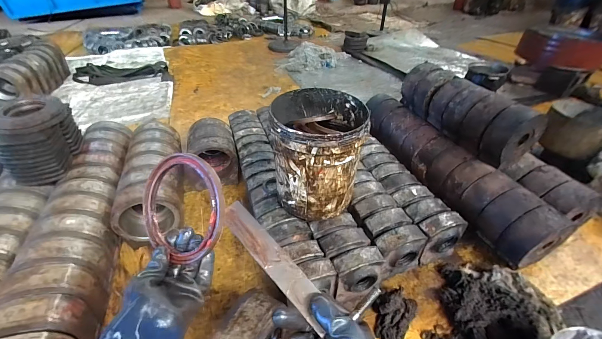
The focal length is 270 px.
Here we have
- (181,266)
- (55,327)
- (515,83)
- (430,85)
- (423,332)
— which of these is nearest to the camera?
(181,266)

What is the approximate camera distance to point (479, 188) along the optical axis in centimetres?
102.2

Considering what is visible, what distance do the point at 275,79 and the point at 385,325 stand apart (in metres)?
1.962

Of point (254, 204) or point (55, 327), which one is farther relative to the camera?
point (254, 204)

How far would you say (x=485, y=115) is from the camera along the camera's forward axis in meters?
1.014

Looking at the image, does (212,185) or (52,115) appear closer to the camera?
(212,185)

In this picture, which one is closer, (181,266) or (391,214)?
(181,266)

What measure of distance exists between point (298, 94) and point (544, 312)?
102.1 cm

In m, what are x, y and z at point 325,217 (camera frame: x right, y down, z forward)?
(0.082, 0.159, 0.905)

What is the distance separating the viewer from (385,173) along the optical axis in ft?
3.646

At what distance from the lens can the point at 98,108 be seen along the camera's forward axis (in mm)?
1917

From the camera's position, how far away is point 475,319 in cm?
80.4

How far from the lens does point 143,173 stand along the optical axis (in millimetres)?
1044

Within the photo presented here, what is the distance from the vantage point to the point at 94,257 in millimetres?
840

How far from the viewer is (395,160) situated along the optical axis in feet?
3.845

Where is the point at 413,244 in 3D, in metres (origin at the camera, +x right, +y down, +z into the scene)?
(0.358, 0.239, 0.861)

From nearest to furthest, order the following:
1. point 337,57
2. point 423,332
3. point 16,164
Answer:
point 423,332 → point 16,164 → point 337,57

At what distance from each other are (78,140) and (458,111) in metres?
1.571

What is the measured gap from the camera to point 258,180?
1087mm

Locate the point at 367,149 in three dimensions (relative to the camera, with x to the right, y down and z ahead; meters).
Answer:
(0.299, -0.092, 1.225)

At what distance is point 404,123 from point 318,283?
2.972 ft

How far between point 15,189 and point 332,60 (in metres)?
2.327

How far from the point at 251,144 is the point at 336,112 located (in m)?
0.484
